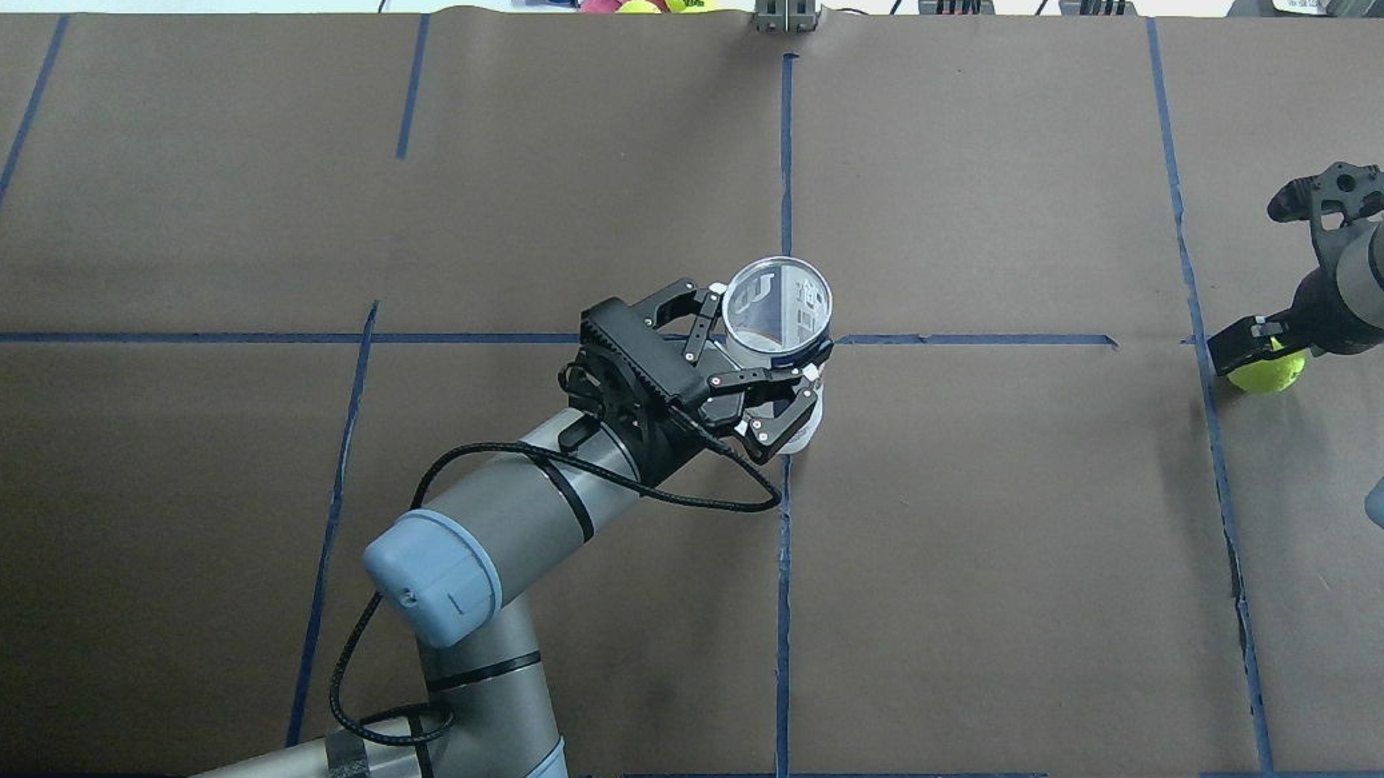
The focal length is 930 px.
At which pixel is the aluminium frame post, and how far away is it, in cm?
(785, 0), 99.1 cm
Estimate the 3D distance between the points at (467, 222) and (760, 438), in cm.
49.6
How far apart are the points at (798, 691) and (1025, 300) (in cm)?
43.2
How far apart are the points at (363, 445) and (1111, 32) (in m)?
0.889
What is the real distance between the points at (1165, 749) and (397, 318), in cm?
79.4
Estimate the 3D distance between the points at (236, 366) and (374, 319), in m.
0.134
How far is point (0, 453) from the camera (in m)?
0.851
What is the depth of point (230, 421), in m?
0.860
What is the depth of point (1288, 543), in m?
0.828
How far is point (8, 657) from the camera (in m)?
0.781
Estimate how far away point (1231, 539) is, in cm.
82.9
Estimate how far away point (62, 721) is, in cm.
76.1
